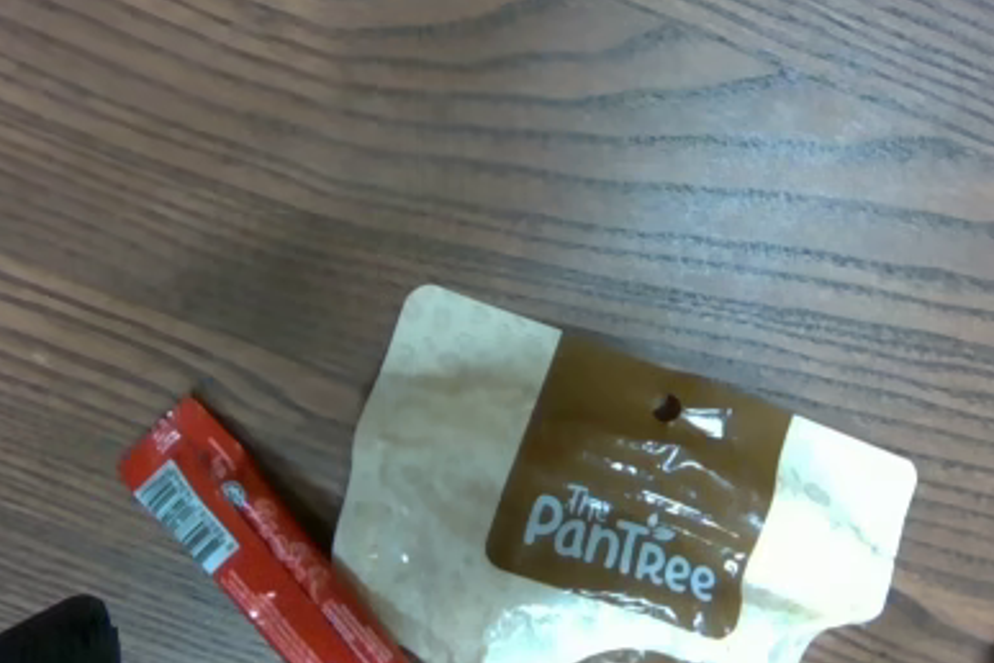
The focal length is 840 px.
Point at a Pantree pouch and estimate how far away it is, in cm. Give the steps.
Position in the image: (612, 530)
Endpoints: (348, 492), (803, 654)
Apparent size = sqrt((803 - 348)^2 + (654 - 492)^2) = 483 px
True size ≈ 13.6 cm
Distance from the camera = focal length * true size / apparent size = 840 * 13.6 / 483 = 23.7 cm
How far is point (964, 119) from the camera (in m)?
0.227
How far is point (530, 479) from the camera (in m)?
0.221
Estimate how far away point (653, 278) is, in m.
0.233
